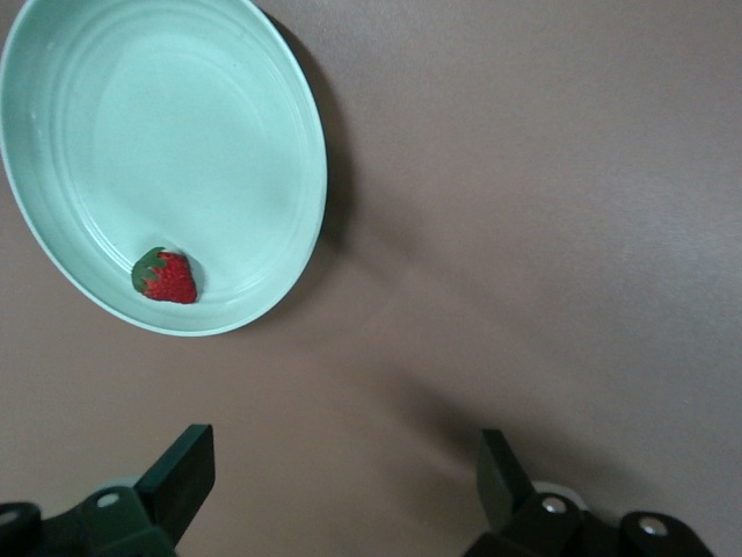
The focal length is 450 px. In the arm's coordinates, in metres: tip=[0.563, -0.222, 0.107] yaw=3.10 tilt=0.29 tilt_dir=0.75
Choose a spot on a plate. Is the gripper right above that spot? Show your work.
Plate: at (71, 71)
Spot straight below the gripper: (395, 333)
Error right in the image ≈ -0.183 m
Error up in the image ≈ 0.153 m
Image right, in the arm's axes = (cos(yaw), sin(yaw)) = (cos(3.10), sin(3.10)) = (-0.999, 0.042)
Image up, in the arm's axes = (-sin(yaw), cos(yaw)) = (-0.042, -0.999)
Move = error right × image right + error up × image up = -0.183 × (-0.999, 0.042) + 0.153 × (-0.042, -0.999) = (0.176, -0.161) m
Goal = tip + move = (0.563, -0.222) + (0.176, -0.161) = (0.739, -0.383) m
Length of the move = √(0.176² + (-0.161)²) = 0.239 m
Lined up (within 0.02 m)? 0.239 ≥ 0.02, so no
